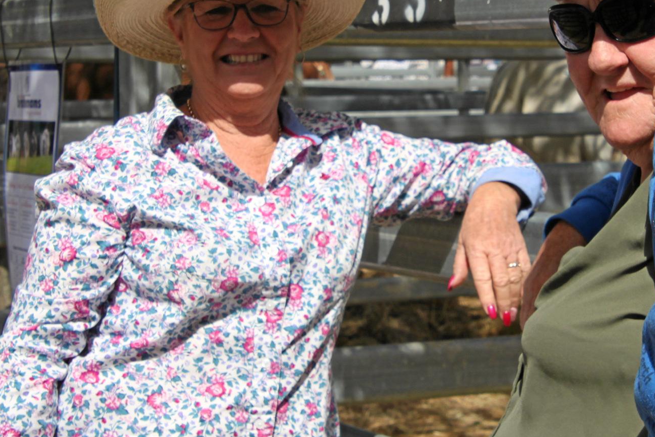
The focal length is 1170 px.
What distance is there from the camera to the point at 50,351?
2033 mm

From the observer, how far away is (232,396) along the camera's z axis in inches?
81.1

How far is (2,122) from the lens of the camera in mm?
5765

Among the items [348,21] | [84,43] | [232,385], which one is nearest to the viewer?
[232,385]

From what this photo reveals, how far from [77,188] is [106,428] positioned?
41 centimetres

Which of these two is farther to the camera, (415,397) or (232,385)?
(415,397)

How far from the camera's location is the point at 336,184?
2.22m

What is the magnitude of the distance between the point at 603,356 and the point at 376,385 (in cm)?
123

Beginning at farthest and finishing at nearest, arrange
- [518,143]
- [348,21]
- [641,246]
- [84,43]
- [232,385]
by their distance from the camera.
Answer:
[518,143], [84,43], [348,21], [232,385], [641,246]

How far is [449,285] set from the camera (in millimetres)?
2121

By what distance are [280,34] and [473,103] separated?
6.14 metres

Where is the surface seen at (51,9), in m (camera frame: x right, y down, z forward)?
(-0.69, -0.53, 3.02)

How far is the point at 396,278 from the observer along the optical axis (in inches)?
185

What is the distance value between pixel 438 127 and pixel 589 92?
10.7 ft

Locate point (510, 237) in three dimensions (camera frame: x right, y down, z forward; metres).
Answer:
(0.32, 0.03, 2.02)

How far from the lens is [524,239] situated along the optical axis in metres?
2.08

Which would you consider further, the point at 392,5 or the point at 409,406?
the point at 409,406

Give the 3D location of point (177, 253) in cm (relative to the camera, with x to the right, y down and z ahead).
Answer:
(-25, 6, 202)

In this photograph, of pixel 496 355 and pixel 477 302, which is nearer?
pixel 496 355

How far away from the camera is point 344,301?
2.23 m

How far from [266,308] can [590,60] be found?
0.80 metres

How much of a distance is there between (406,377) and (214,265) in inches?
32.7

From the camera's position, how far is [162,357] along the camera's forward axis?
2.06m
